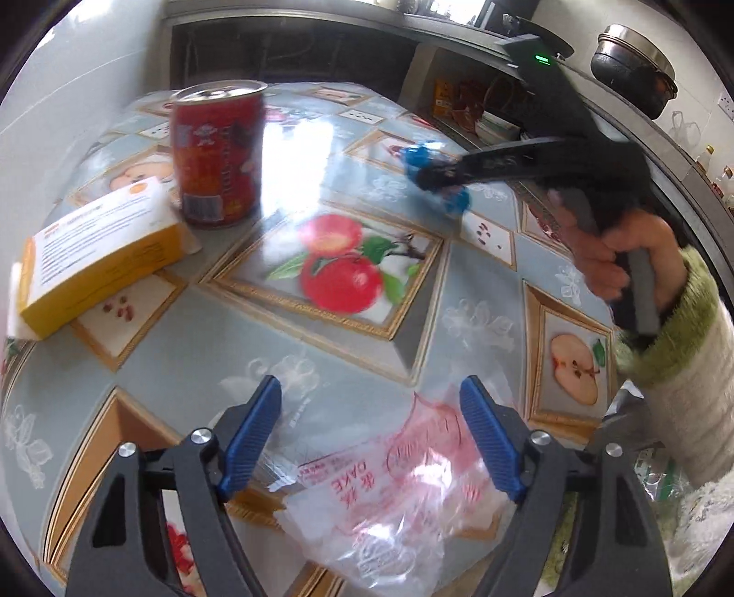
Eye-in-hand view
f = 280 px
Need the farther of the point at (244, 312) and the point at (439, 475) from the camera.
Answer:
The point at (244, 312).
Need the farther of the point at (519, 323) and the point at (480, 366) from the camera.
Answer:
The point at (519, 323).
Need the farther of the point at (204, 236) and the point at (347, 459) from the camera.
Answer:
The point at (204, 236).
